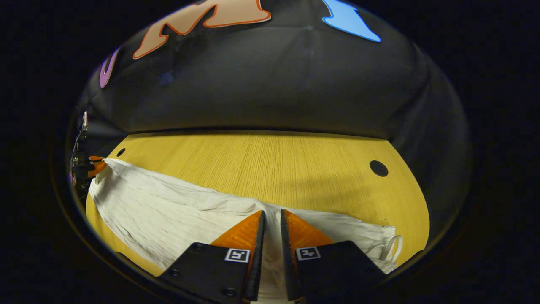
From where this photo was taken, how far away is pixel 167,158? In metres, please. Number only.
0.26
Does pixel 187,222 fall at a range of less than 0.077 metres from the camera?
No.
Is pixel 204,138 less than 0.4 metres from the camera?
Yes.
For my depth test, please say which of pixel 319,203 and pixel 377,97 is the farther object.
pixel 377,97
